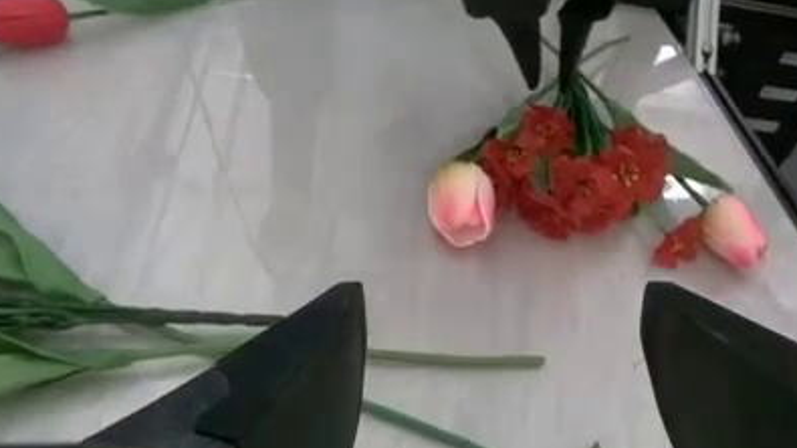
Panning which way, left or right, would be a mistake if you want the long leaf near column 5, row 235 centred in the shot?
right
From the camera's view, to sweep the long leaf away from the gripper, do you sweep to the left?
yes
